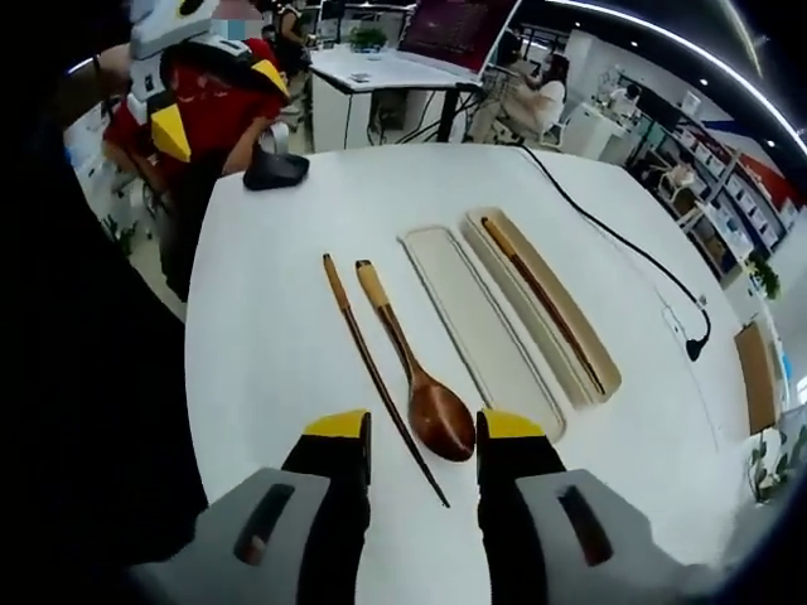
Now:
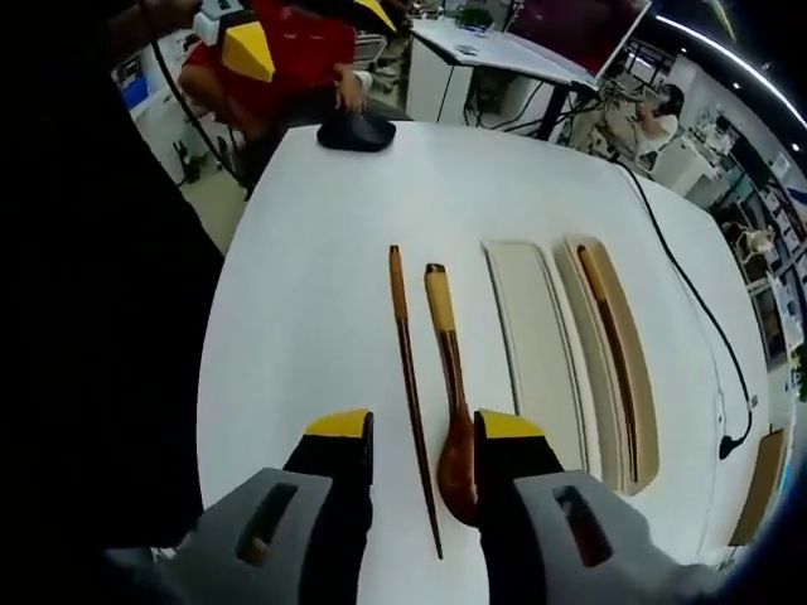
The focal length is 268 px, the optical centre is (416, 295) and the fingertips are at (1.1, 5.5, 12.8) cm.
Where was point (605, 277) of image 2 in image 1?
[511, 237]
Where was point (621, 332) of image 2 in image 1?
[538, 277]
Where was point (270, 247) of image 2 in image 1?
[225, 279]
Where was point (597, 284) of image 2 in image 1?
[505, 243]
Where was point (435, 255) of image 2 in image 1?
[360, 253]
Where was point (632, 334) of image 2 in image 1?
[550, 277]
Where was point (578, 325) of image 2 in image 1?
[496, 280]
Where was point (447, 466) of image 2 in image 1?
[417, 411]
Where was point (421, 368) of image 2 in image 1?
[371, 340]
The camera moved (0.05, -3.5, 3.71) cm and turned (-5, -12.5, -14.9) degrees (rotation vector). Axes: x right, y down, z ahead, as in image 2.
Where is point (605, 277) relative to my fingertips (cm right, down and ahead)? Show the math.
Same point in image 1: (511, 237)
Lens distortion: large, but it mostly cancels out here
Without the rotation = (511, 237) rotated by (5, 12.5, 14.9) degrees = (603, 242)
Shift in y = 242 - 277 = -35 px
Pixels from centre = 242 - 295 = -53 px
Depth = (focal length * move down - pixels from centre * move ahead) / shift = (268 * (-3.5) - (-53) * 3.71) / (-35) = (-938 - (-196.63)) / (-35) = -741.37 / (-35) = 21.2 cm
Right of the camera ~ 18.3 cm
Down from the camera ~ -1.7 cm
From the fingertips = (right, down, depth) - fingertips = (18.3, -1.7, 21.2) - (1.1, 5.5, 12.8) = (17.2, -7.2, 8.4) cm
Is that point where the fingertips would close? no
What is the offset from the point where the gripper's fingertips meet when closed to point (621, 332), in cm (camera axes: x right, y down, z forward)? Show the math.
Same point in image 1: (538, 277)
Lens distortion: too large to triangulate
Depth by eye ~ 18.5 cm
Right of the camera ~ 18.1 cm
Down from the camera ~ 3.2 cm
From the fingertips = (right, down, depth) - fingertips = (18.1, 3.2, 18.5) - (1.1, 5.5, 12.8) = (17.0, -2.3, 5.7) cm
Is that point where the fingertips would close? no
